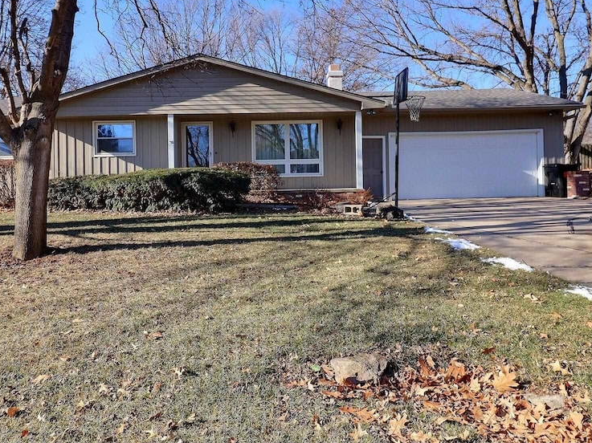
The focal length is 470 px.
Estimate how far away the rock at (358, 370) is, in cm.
308.0
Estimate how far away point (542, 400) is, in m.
2.635
